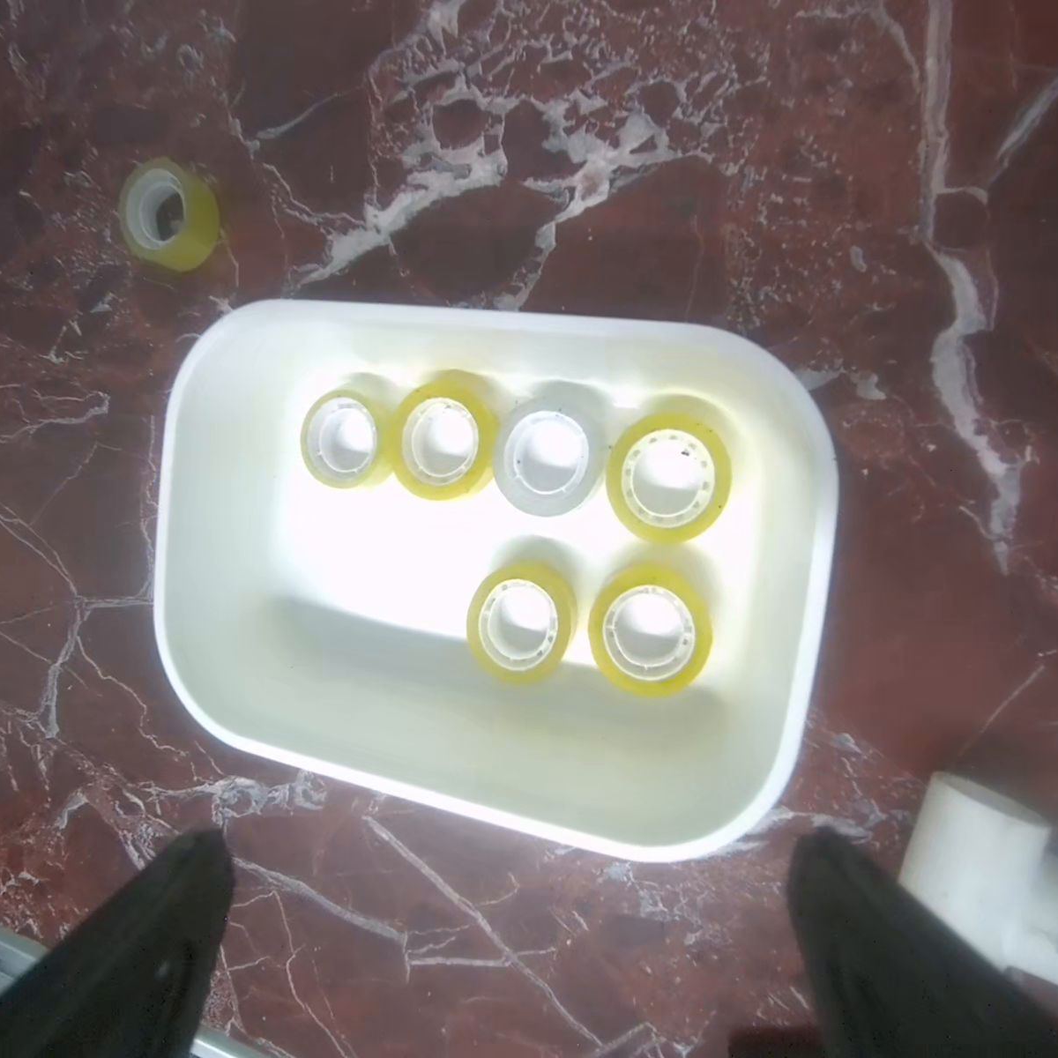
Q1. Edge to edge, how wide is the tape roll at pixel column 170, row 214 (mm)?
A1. around 51 millimetres

